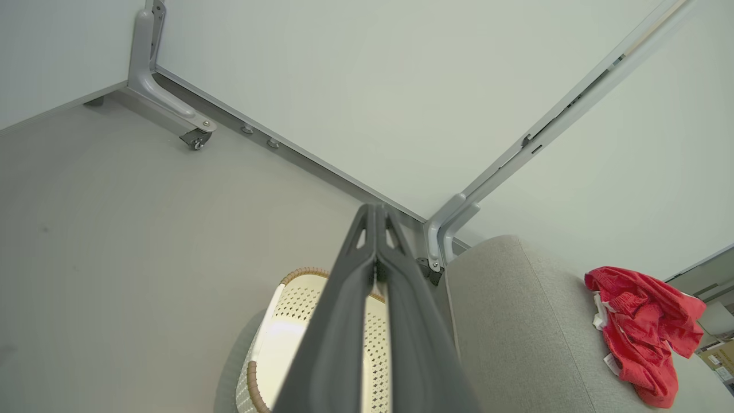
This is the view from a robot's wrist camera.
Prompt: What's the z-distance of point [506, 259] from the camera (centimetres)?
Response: It's about 64.2 centimetres away.

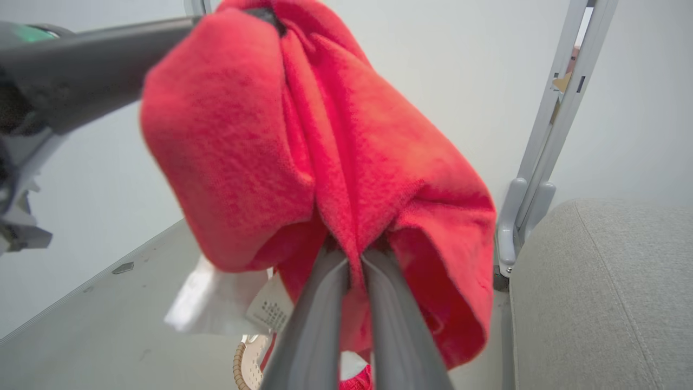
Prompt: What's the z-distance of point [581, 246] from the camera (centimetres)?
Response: It's about 36.1 centimetres away.

